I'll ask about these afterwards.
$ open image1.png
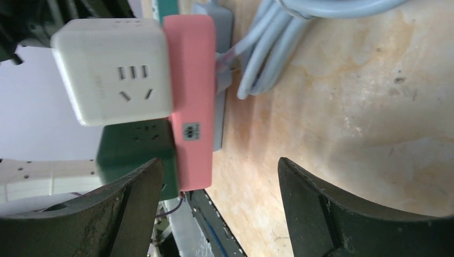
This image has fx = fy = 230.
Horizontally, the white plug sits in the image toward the left.
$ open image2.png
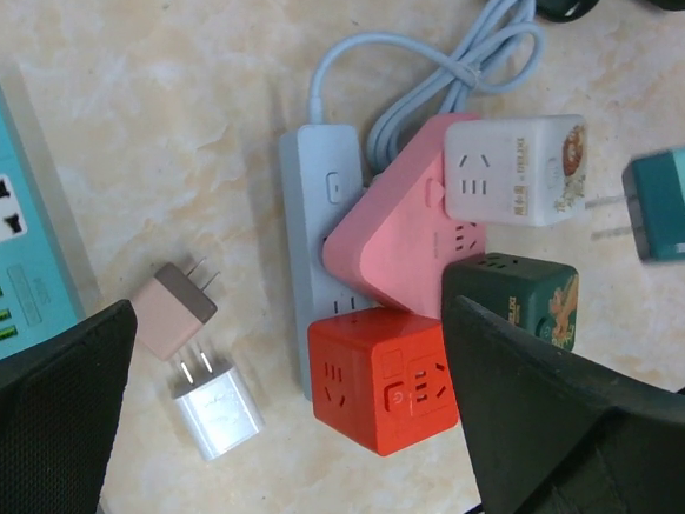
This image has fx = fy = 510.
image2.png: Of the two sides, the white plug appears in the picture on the right.
